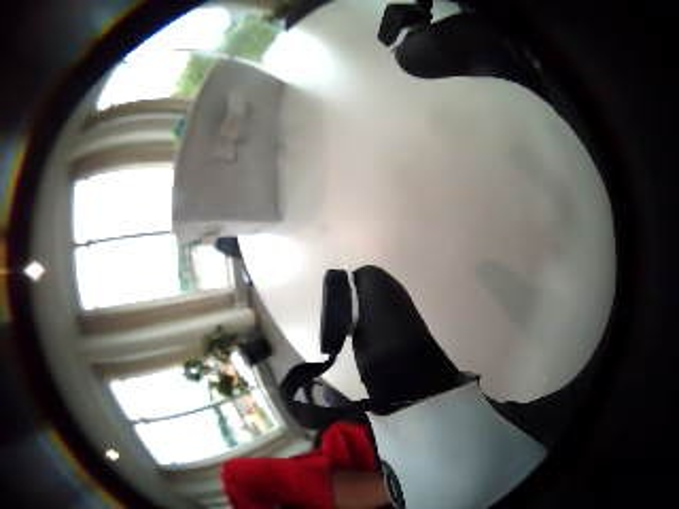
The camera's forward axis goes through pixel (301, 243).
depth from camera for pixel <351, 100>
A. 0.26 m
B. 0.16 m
B. 0.16 m
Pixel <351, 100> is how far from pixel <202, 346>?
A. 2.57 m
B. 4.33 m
A. 2.57 m
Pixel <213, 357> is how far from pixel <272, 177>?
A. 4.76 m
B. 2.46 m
B. 2.46 m
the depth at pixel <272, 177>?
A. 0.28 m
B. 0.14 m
A. 0.28 m
